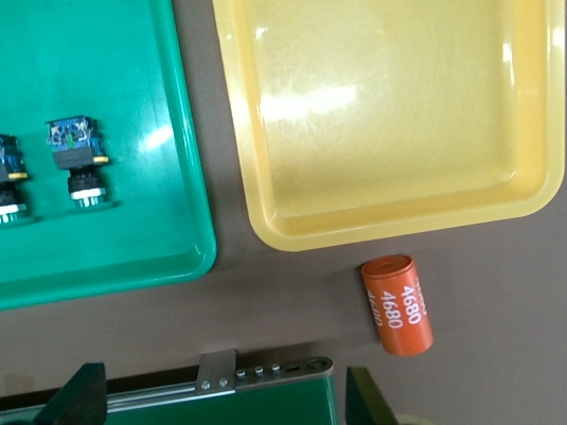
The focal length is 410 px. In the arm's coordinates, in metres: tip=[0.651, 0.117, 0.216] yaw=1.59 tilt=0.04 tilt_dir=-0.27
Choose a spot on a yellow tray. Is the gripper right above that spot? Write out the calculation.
Yellow tray: pixel (396, 95)
Where the gripper would land: (245, 255)
Error right in the image ≈ 0.133 m
Error up in the image ≈ 0.139 m
Image right, in the arm's axes = (cos(yaw), sin(yaw)) = (cos(1.59), sin(1.59)) = (-0.019, 1.000)
Image up, in the arm's axes = (-sin(yaw), cos(yaw)) = (-1.000, -0.019)
Move = error right · image right + error up · image up = 0.133 · (-0.019, 1.000) + 0.139 · (-1.000, -0.019) = (-0.142, 0.130) m
Target = tip + move = (0.651, 0.117) + (-0.142, 0.130) = (0.509, 0.247) m
Distance to move = √((-0.142)² + 0.130²) = 0.193 m
Lined up (within 0.02 m)? 0.193 ≥ 0.02, so no
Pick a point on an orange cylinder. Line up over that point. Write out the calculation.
Orange cylinder: pixel (389, 276)
Where the gripper would land: (245, 255)
Error right in the image ≈ 0.123 m
Error up in the image ≈ -0.012 m
Image right, in the arm's axes = (cos(yaw), sin(yaw)) = (cos(1.59), sin(1.59)) = (-0.019, 1.000)
Image up, in the arm's axes = (-sin(yaw), cos(yaw)) = (-1.000, -0.019)
Move = error right · image right + error up · image up = 0.123 · (-0.019, 1.000) + (-0.012) · (-1.000, -0.019) = (0.010, 0.123) m
Target = tip + move = (0.651, 0.117) + (0.010, 0.123) = (0.661, 0.240) m
Distance to move = √(0.010² + 0.123²) = 0.123 m
Already lined up (within 0.02 m)? 0.123 ≥ 0.02, so no
